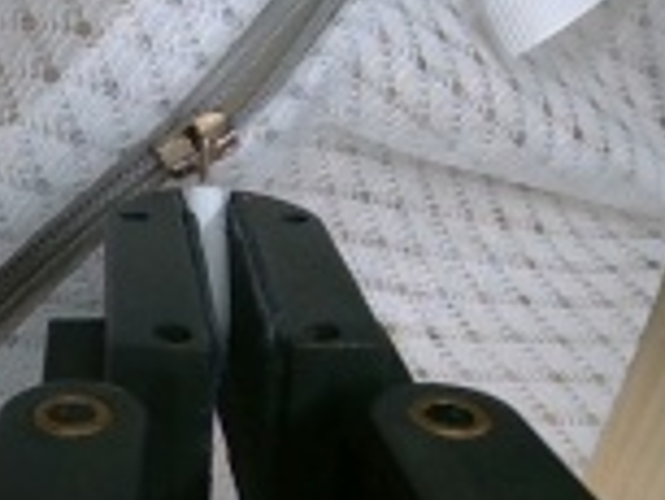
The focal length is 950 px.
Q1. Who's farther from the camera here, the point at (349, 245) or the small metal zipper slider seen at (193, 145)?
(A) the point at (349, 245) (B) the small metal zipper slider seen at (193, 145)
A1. A

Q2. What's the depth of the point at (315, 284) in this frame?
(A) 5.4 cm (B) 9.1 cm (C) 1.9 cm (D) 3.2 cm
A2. B

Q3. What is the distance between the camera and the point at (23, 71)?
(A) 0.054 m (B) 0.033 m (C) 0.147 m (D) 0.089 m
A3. C

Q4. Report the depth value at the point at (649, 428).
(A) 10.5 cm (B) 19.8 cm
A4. B

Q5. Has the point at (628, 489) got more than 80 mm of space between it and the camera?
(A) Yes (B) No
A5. A

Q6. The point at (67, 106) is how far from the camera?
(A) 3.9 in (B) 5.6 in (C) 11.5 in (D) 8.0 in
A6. B

